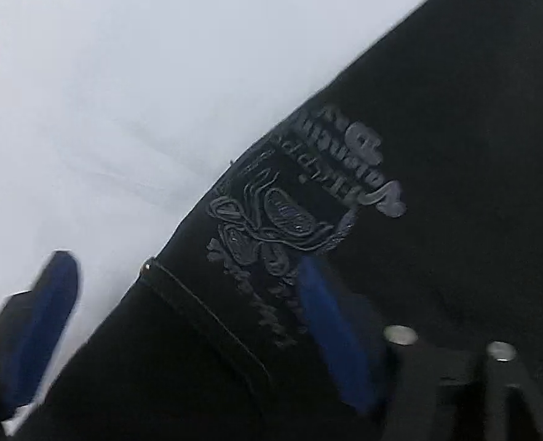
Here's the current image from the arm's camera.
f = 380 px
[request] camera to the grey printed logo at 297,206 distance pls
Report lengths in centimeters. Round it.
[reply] 14
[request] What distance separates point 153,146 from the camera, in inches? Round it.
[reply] 6
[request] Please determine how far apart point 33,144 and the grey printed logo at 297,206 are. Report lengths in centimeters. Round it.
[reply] 11
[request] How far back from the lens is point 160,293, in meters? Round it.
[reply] 0.13
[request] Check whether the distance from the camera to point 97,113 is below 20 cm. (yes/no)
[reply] Yes.
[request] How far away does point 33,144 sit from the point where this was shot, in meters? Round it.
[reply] 0.13
